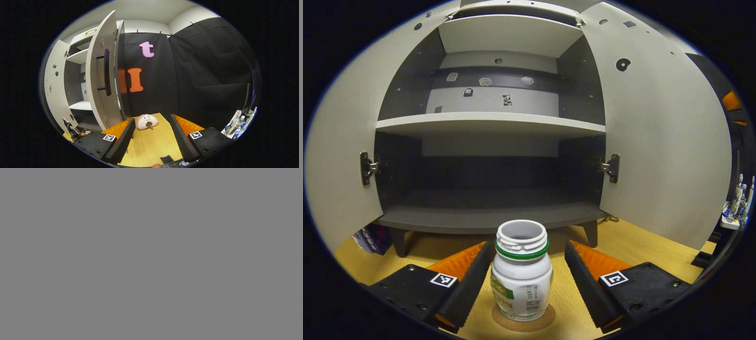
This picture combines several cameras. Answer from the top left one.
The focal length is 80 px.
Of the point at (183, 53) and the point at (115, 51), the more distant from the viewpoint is the point at (183, 53).
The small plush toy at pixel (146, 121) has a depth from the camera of twenty-five inches.
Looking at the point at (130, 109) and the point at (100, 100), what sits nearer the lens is the point at (100, 100).
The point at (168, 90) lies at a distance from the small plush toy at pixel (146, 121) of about twenty-three inches.
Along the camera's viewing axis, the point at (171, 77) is forty-two inches out.
